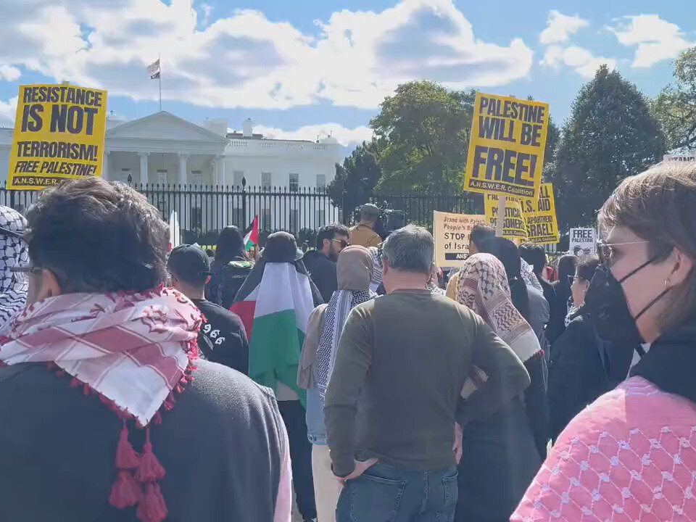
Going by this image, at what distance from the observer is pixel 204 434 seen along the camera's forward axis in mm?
1669

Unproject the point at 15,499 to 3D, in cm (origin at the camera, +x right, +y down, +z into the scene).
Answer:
(-62, 44, 147)

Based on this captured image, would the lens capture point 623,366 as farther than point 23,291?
Yes

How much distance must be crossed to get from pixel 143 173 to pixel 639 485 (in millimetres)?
62964

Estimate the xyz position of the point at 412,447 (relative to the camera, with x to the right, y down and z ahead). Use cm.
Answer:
(28, 79, 335)

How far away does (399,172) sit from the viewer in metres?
54.4

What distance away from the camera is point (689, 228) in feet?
4.70

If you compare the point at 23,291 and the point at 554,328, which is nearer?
the point at 23,291

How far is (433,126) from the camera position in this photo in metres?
55.0

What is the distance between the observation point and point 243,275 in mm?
6789

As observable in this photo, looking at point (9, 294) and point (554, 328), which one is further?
point (554, 328)

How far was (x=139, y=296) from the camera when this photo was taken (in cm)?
168

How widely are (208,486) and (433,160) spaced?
5403cm

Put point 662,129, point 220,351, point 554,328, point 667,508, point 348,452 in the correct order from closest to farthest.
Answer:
1. point 667,508
2. point 348,452
3. point 220,351
4. point 554,328
5. point 662,129

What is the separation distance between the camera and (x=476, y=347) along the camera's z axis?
3.54m

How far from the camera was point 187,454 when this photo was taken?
1636mm

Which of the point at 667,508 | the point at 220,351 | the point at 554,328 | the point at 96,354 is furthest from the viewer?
the point at 554,328

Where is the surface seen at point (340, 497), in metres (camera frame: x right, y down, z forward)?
(-0.03, 1.05, 3.51)

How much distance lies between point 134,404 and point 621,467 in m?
0.91

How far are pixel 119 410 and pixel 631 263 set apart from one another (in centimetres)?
104

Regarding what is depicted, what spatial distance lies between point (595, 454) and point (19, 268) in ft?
4.71

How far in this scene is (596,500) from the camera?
4.16ft

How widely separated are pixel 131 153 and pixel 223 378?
63.0m
